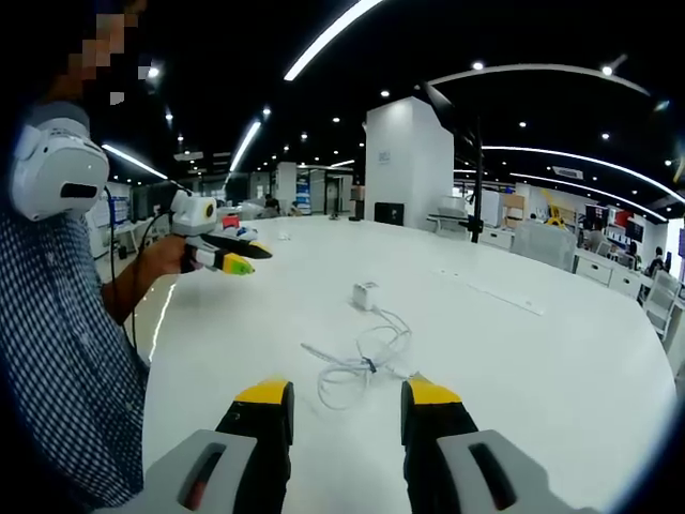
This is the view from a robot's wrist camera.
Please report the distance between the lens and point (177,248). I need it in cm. approx. 30.6 centimetres
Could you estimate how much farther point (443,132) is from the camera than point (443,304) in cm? approx. 246.1 centimetres
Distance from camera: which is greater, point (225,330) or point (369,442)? point (225,330)
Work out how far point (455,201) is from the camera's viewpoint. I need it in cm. approx. 247.4 centimetres
